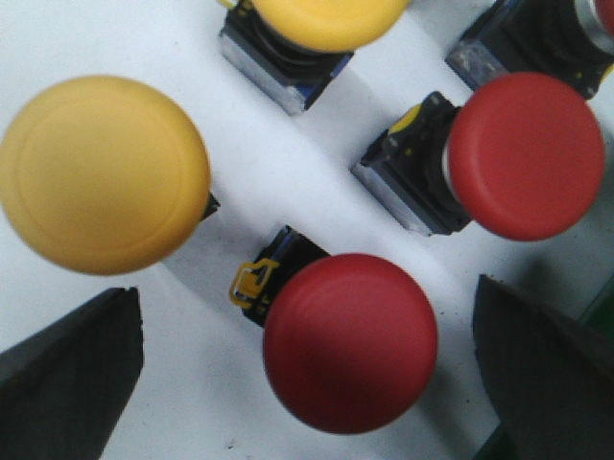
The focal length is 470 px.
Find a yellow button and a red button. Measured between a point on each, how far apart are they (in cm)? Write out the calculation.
Yellow button: pixel (106, 176), depth: about 8.8 cm
Red button: pixel (350, 328), depth: about 9.8 cm
Offset in the image plane: about 5.6 cm
Depth offset = 9.8 - 8.8 = 1.0 cm
Distance = sqrt(offset in the image plane^2 + depth offset^2) = sqrt(5.6^2 + 1.0^2) = 5.7 cm
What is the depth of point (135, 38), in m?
0.161
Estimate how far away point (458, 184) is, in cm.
10.6
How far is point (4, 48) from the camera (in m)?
0.153
